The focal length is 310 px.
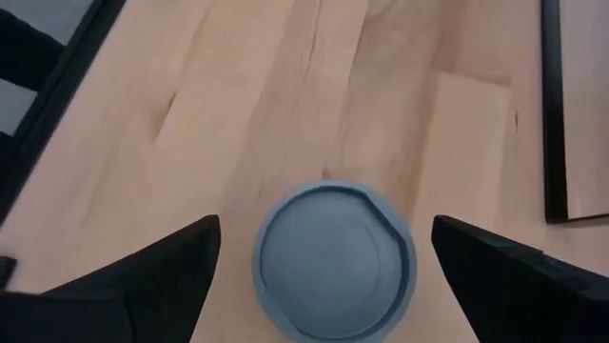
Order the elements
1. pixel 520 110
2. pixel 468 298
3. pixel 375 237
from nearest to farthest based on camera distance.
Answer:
pixel 468 298 → pixel 375 237 → pixel 520 110

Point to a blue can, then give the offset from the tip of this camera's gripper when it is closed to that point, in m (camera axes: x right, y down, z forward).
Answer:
(332,257), offset (0.001, 0.014, 0.009)

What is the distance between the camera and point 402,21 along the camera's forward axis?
186 mm

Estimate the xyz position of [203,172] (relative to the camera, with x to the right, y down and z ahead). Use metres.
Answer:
(-0.050, 0.000, 0.159)

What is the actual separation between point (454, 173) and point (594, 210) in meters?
0.072

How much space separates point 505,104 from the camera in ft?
0.562

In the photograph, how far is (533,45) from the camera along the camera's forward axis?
18.2 centimetres

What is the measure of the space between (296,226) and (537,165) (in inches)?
5.30

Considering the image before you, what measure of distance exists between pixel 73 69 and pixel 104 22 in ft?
0.112

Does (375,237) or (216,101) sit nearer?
(375,237)

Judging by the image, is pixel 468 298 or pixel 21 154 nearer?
pixel 468 298

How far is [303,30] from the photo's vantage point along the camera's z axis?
18.3cm

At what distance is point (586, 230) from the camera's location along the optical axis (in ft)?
0.503

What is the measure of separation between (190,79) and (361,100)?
9.6 cm

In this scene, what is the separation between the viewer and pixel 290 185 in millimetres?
157

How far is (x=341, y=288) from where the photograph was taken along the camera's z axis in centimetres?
11.5

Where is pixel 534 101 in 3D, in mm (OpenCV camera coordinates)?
(131, -41, 172)

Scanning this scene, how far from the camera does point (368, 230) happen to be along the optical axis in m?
0.120
